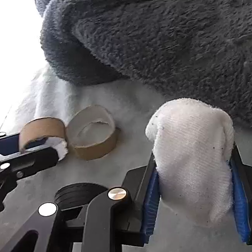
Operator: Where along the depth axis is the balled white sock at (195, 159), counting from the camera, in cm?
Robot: 9.4cm
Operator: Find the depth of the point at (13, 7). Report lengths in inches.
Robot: 61.0in
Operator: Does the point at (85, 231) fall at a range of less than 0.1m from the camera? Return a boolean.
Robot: True
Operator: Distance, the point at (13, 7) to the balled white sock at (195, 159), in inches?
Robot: 76.9in
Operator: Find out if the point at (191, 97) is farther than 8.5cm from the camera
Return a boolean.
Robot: True
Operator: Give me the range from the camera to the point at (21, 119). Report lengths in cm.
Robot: 30.0cm
